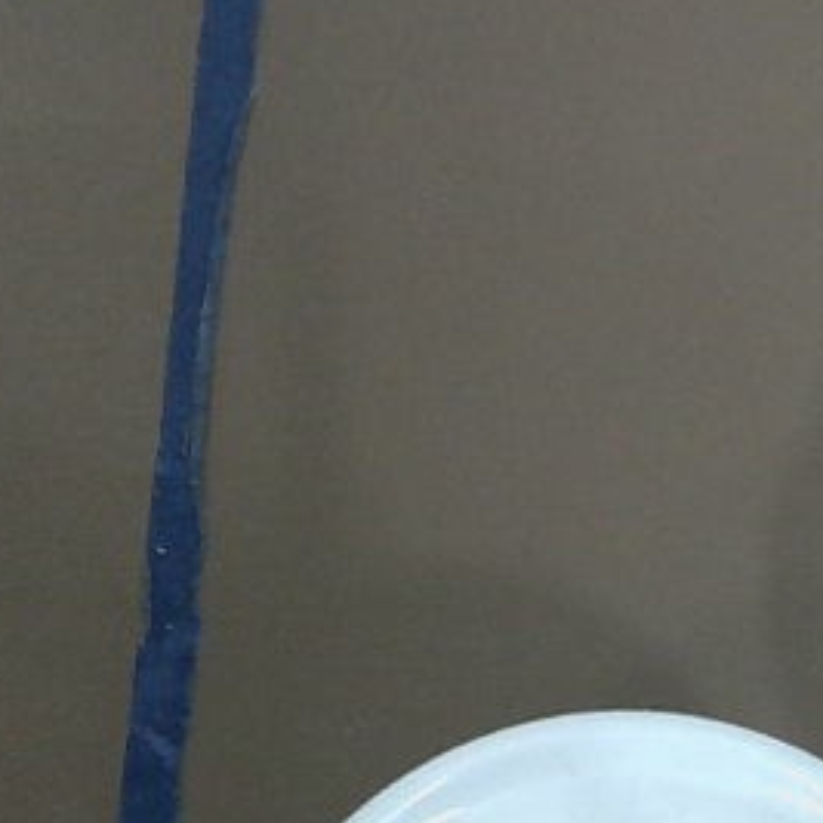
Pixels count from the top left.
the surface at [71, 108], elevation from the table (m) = 0.000
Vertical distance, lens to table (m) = 0.236
